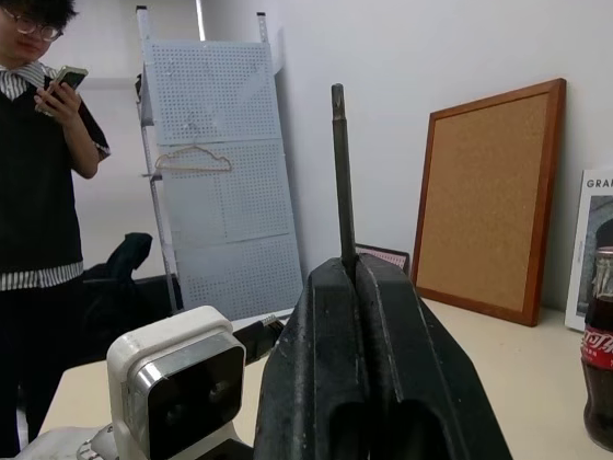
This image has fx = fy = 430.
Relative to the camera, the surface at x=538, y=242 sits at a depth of 65 cm.
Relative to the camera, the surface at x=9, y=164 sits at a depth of 99 cm.
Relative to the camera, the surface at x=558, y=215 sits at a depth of 69 cm.
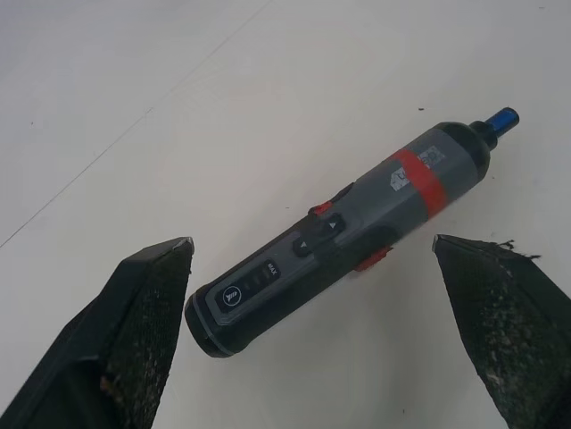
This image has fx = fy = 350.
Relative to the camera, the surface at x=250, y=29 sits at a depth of 26 cm.
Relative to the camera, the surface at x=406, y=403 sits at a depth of 13 cm.
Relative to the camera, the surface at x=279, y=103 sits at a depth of 22 cm.
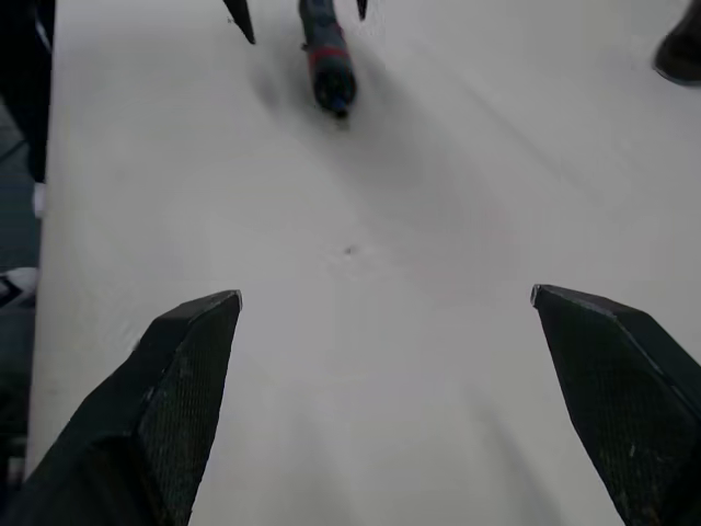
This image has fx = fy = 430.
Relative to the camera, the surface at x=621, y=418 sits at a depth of 7 cm.
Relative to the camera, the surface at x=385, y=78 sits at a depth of 35 cm.
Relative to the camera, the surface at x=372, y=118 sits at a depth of 32 cm.
